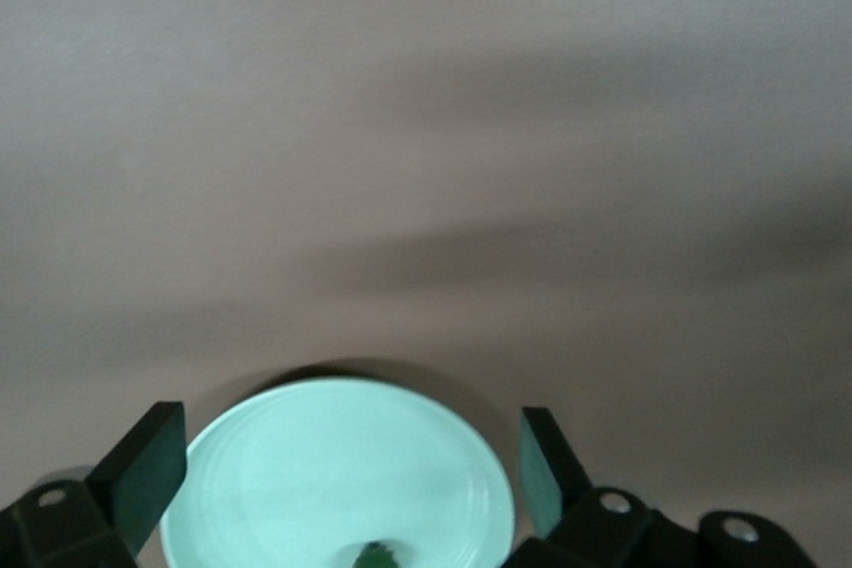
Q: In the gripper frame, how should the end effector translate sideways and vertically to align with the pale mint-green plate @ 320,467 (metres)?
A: left by 0.030 metres; down by 0.096 metres
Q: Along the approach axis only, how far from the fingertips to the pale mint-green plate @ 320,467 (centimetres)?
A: approx. 16.2 centimetres
